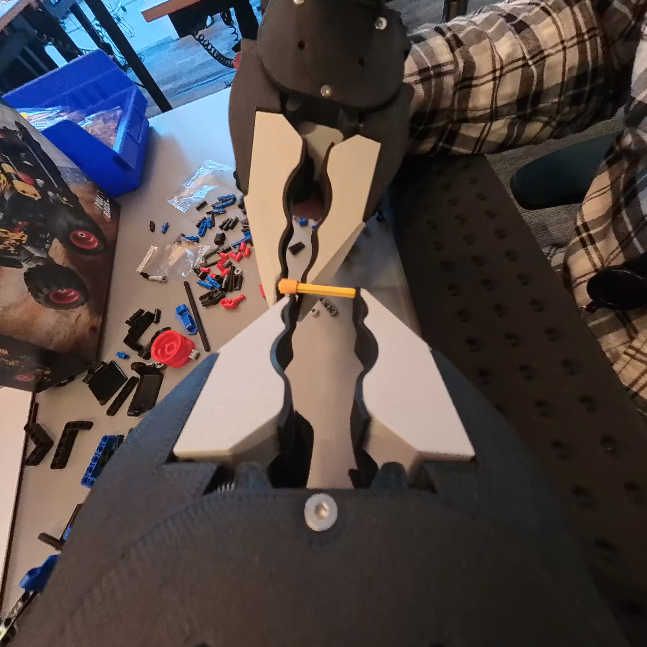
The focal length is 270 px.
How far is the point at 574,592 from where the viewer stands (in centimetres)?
4.3

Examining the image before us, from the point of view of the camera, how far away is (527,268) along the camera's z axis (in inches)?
7.64

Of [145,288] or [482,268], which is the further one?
[145,288]

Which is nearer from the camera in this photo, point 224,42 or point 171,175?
point 171,175

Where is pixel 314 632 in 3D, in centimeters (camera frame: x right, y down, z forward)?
(-0.1, 4.2, 3.7)

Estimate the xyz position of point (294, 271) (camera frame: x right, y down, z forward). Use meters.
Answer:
(-0.029, -0.052, 0.272)

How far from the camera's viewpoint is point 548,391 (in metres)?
0.160

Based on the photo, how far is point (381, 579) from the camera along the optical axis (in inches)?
1.63

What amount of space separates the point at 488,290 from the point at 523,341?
0.041 metres

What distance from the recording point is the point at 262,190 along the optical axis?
13.8 centimetres

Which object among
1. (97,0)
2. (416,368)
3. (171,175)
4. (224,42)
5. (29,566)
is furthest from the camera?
(224,42)

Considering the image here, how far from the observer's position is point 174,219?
35.8 centimetres

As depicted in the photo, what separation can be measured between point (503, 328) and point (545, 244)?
1035 mm

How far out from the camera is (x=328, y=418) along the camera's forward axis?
0.204 m

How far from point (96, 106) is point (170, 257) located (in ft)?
1.267

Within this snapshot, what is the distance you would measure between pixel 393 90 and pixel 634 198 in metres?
0.172

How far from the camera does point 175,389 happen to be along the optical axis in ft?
0.260

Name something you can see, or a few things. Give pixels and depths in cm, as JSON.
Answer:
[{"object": "table", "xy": [196, 126], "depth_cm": 45.1}]
